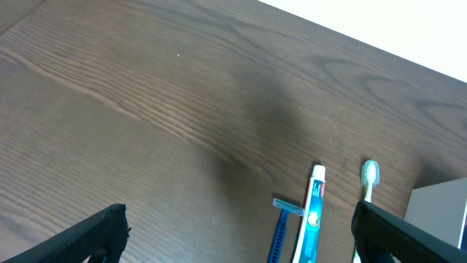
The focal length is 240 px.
1. Would the hand remain short of the blue-and-white toothpaste tube following a 27 cm forward move along its axis? Answer in JSON.
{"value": false}
2. What's the gripper-frame vertical offset between the gripper's line and the blue-and-white toothpaste tube in centimeters? Answer in JSON. Count up as positive.
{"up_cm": -17.5}
3. Give the horizontal offset in the image from the fingertips to the blue-and-white toothpaste tube. Report lengths in centimeters. Answer in JSON. Positive means right.
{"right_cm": 9.5}
